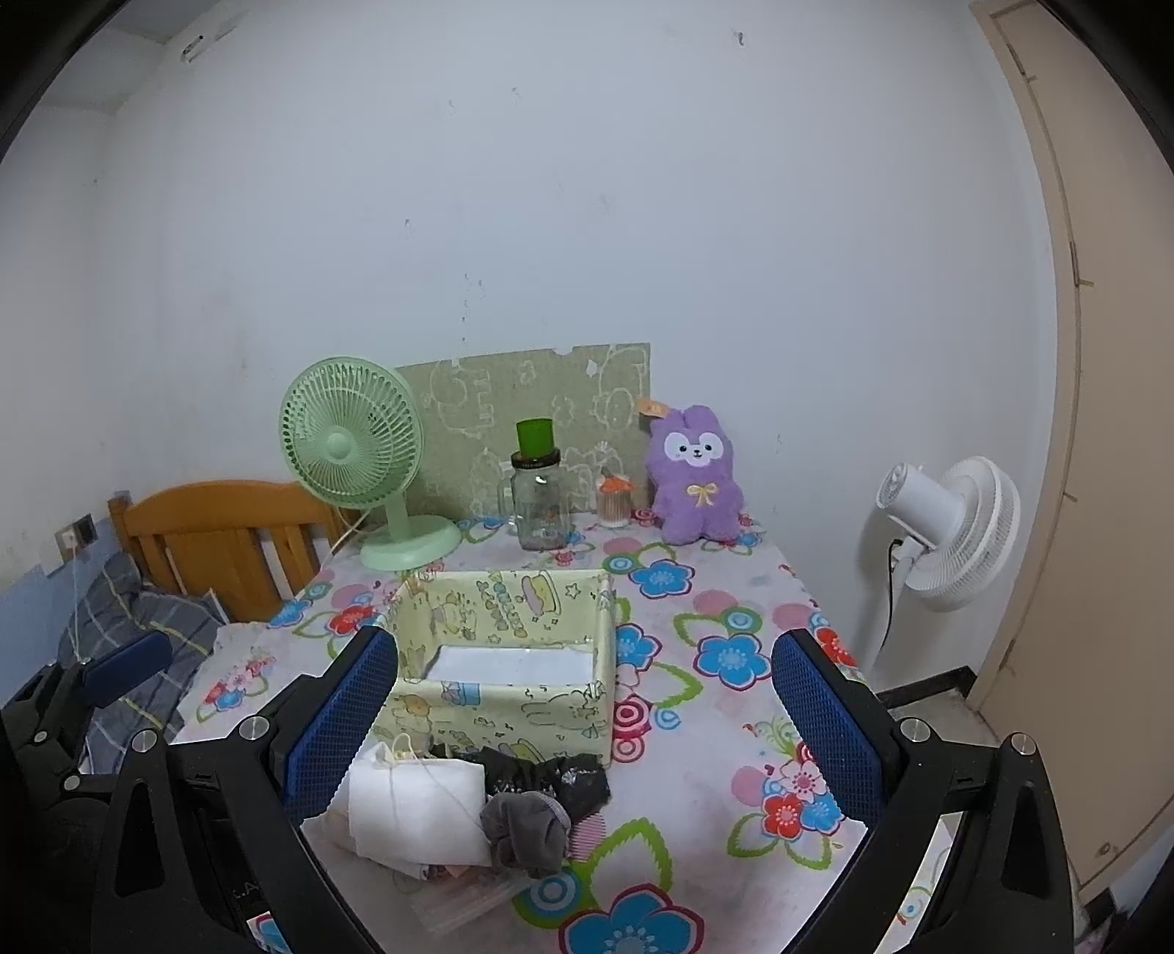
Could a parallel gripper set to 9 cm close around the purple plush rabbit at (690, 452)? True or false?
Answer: False.
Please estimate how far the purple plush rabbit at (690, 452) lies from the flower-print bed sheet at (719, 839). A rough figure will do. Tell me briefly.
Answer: I'd say 53 cm.
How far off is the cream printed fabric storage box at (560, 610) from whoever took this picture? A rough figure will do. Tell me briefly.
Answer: Around 42 cm.
